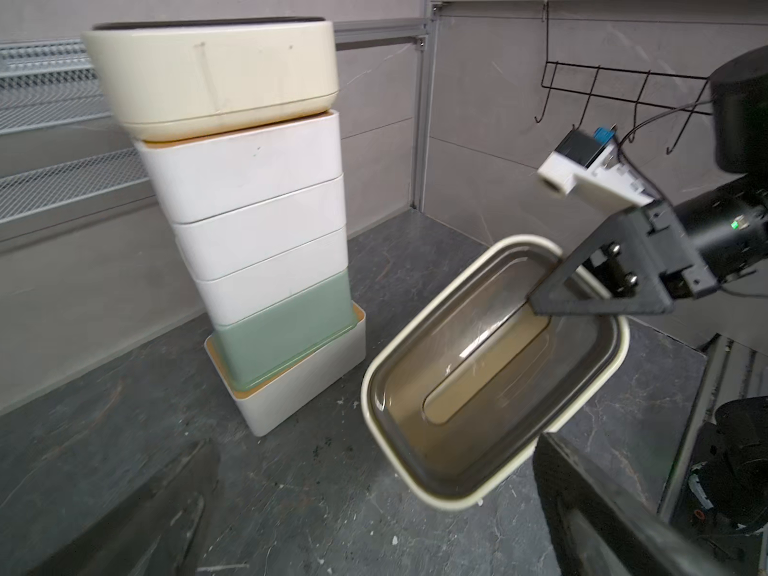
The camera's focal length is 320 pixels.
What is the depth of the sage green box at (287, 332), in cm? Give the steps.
True size ≈ 17.2 cm
Endpoints: (224, 360), (351, 305)
Size in the image = √((351 - 224)² + (360 - 305)²) = 138 px
Depth = focal length × true size / size in the image = 320 × 17.2 / 138 = 39.9 cm
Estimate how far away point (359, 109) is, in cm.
73.8
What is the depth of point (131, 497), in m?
0.071
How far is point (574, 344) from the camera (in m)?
0.240
